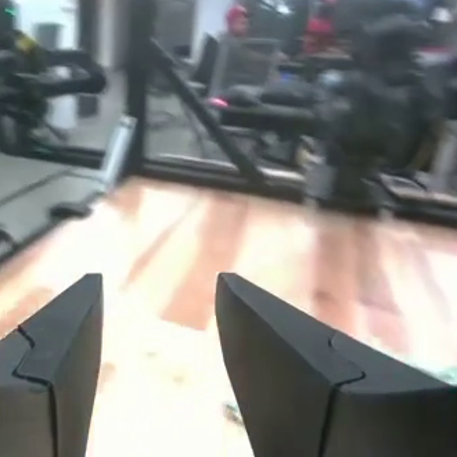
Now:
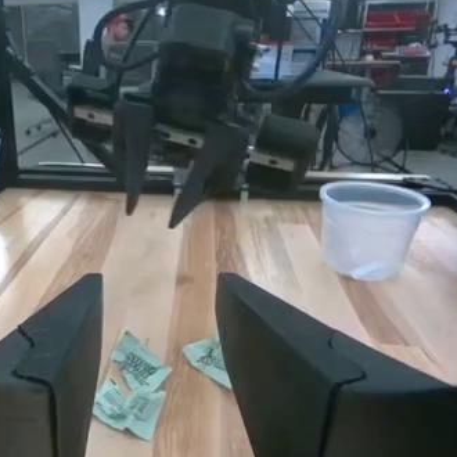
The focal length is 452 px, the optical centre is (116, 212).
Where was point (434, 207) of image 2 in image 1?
out of view
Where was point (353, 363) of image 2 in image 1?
on the gripper
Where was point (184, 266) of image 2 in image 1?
[321, 281]
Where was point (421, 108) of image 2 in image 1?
out of view
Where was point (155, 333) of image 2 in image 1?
hidden
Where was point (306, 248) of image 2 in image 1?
out of view
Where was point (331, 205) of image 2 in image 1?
out of view
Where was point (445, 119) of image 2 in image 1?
out of view
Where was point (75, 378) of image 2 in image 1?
on the gripper
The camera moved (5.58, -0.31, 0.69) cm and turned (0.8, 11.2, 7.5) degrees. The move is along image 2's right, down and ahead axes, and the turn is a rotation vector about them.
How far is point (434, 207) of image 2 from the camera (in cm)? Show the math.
Same point in image 1: out of view, so can't triangulate
Depth by eye ~ 69.5 cm
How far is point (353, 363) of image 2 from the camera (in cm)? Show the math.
Same point in image 1: it moves with the camera, so can't triangulate
Depth by eye ~ 6.4 cm
